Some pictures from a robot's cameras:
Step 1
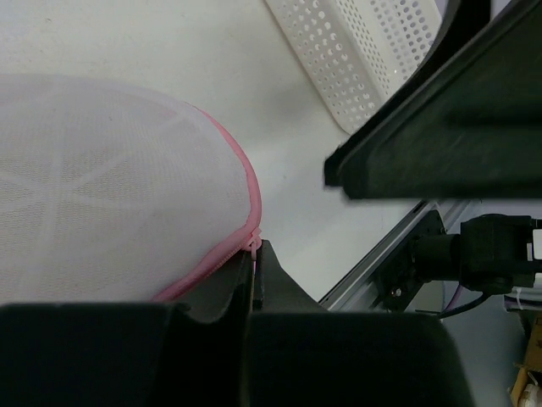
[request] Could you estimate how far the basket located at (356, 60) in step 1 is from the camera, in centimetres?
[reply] about 33.3 cm
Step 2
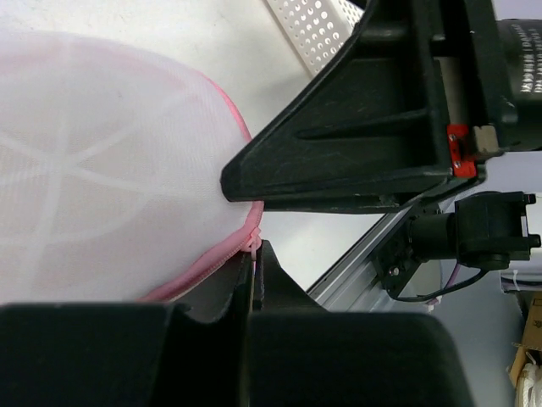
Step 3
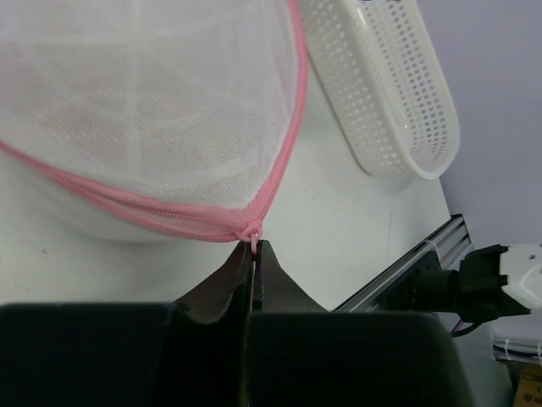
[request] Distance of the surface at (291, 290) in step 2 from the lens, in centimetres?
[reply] about 8.7 cm
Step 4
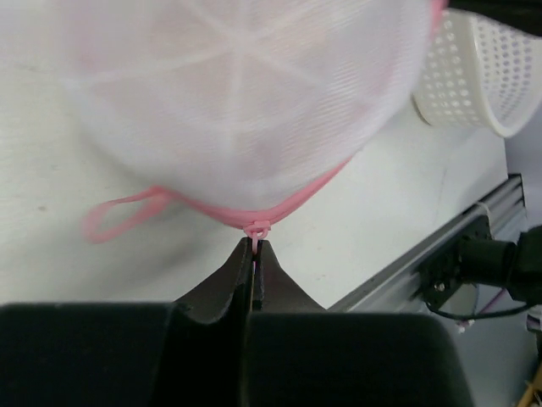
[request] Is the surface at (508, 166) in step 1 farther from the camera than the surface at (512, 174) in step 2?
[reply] no
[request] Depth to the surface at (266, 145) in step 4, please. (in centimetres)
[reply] about 13.2 cm
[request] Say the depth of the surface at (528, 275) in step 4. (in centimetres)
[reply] about 37.3 cm
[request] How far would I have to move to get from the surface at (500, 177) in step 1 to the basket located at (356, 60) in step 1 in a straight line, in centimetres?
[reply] about 27.8 cm
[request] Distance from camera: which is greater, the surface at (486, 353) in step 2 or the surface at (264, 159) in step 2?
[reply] the surface at (486, 353) in step 2
